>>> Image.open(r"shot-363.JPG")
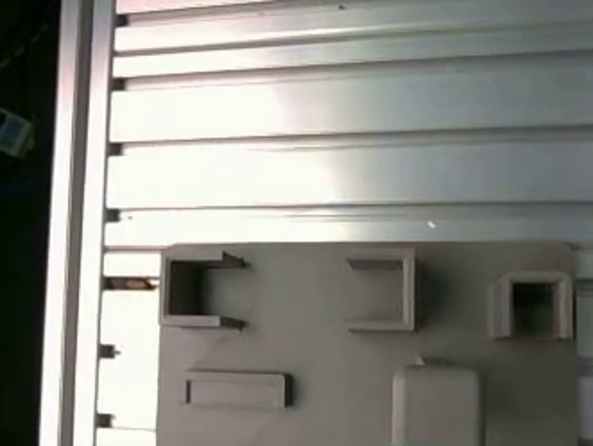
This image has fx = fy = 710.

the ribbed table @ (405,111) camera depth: 389 mm.
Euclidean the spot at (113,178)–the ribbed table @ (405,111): 170 mm.
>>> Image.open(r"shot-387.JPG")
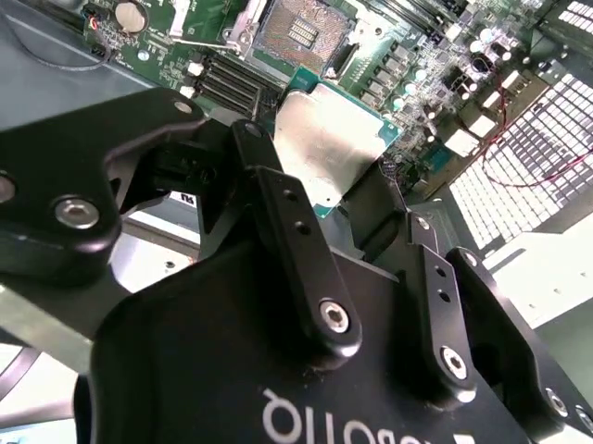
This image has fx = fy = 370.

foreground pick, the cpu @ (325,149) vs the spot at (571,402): The spot at (571,402).
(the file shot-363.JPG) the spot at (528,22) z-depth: 385 mm.
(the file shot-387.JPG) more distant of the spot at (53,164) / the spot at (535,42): The spot at (535,42).
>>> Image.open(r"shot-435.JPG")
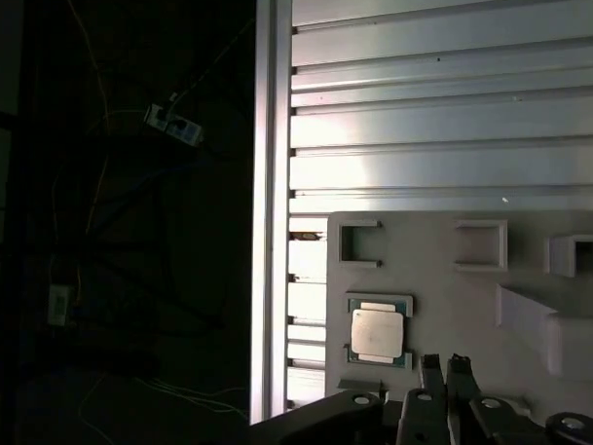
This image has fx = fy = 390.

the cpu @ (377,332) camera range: 321 mm.
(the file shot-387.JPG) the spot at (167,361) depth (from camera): 56 mm.
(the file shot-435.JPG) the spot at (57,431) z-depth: 1411 mm.
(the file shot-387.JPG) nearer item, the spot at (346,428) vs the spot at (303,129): The spot at (346,428).
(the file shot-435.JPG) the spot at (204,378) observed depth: 1239 mm.
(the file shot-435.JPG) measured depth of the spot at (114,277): 1350 mm.
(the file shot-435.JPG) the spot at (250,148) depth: 1231 mm.
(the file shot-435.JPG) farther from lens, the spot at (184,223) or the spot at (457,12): The spot at (184,223).
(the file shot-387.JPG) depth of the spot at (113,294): 68 mm.
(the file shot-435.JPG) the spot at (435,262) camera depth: 325 mm.
